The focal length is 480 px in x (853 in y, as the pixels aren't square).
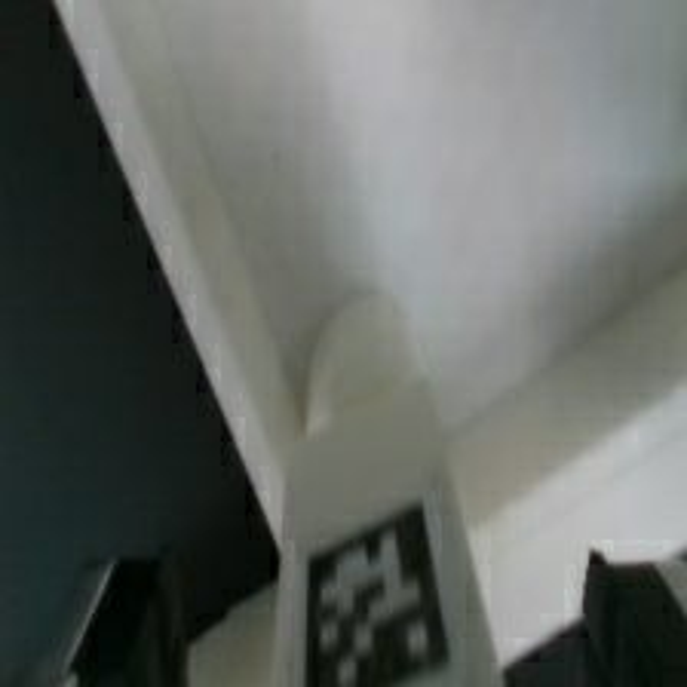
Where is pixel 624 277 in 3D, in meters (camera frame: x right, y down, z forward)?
(0.073, -0.009, 0.129)

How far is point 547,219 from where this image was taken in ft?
0.411

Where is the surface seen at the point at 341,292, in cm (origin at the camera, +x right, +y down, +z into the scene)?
(-0.2, -0.7, 12.9)

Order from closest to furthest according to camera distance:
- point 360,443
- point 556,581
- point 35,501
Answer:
point 360,443 → point 556,581 → point 35,501

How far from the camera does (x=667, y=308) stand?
4.85 inches

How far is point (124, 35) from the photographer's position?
96 mm

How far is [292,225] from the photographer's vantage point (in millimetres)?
124

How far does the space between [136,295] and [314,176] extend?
51mm

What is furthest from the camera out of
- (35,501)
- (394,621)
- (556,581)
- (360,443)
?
(35,501)

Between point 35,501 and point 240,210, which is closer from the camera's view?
point 240,210

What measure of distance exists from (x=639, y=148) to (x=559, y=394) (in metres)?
0.039

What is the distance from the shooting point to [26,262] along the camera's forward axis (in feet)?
0.415

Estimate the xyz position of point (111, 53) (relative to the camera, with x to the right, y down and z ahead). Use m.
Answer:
(-0.044, -0.030, 0.091)

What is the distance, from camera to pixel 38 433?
13.9 cm

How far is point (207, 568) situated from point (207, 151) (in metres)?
0.075

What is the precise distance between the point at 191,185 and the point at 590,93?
9.5 cm

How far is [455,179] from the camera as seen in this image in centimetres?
12.2

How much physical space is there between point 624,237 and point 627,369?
0.068ft

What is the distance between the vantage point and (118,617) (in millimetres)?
71

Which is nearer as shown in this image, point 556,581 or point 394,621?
point 394,621

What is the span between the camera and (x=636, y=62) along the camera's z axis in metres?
0.116

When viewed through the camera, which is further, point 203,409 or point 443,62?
point 203,409

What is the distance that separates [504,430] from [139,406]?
10.1cm
